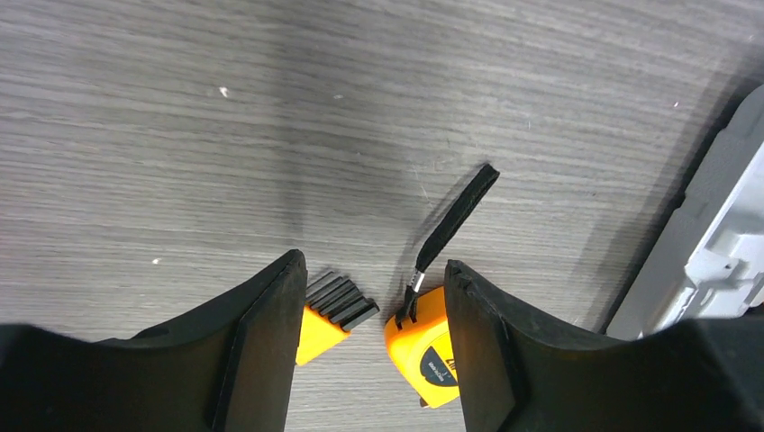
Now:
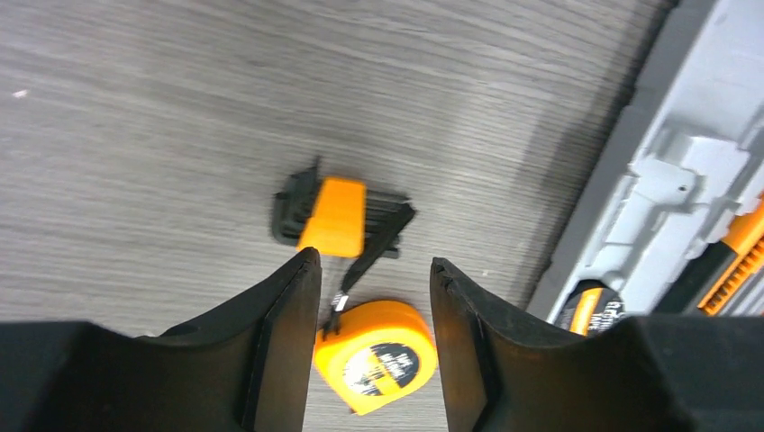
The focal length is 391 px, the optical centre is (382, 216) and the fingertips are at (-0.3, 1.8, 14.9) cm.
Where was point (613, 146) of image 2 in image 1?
[665, 238]
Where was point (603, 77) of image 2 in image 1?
[654, 184]
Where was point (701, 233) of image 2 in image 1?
[746, 300]
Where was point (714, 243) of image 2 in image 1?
[756, 306]
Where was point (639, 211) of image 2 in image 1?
[687, 289]
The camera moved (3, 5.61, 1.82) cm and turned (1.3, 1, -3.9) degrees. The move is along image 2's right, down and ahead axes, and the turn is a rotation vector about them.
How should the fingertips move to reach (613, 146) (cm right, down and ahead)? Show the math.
In image 1: (665, 238)
Lens distortion: small
With the camera's turn undone = (665, 238) rotated by (-1.3, -1, 3.9) degrees = (653, 265)
Parallax in y = 265 − 146 = 119 px
Pixels from centre = 265 − 216 = 49 px
Depth = (focal length × move down − pixels from centre × move ahead) ÷ parallax = (391 × 5.61 − 49 × 1.82) ÷ 119 = (2193.51 − 89.18) ÷ 119 = 2104.33 ÷ 119 = 17.7 cm
Right of the camera ≈ 10.7 cm
Down from the camera ≈ -3.2 cm
Offset = (right, down, depth) − fingertips = (10.7, -3.2, 17.7) − (-0.3, 1.8, 14.9) = (11.0, -5.0, 2.8) cm
Between the fingers? no
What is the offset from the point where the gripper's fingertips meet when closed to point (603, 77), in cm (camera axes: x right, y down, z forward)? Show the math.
In image 1: (654, 184)
Lens distortion: small
With the camera's turn undone = (654, 184) rotated by (-1.3, -1, 3.9) degrees = (645, 211)
Parallax in y = 211 − 77 = 134 px
Pixels from centre = 211 − 216 = -5 px
Depth = (focal length × move down − pixels from centre × move ahead) ÷ parallax = (391 × 5.61 − (-5) × 1.82) ÷ 134 = (2193.51 − (-9.1)) ÷ 134 = 2202.61 ÷ 134 = 16.4 cm
Right of the camera = (x − centre x) × depth ÷ focal length = (603 − 382) × 16.4 ÷ 391 = 9.3 cm
Down from the camera = (y − centre y) × depth ÷ focal length = (77 − 216) × 16.4 ÷ 391 = -5.8 cm
Offset = (right, down, depth) − fingertips = (9.3, -5.8, 16.4) − (-0.3, 1.8, 14.9) = (9.6, -7.6, 1.5) cm
Between the fingers? no
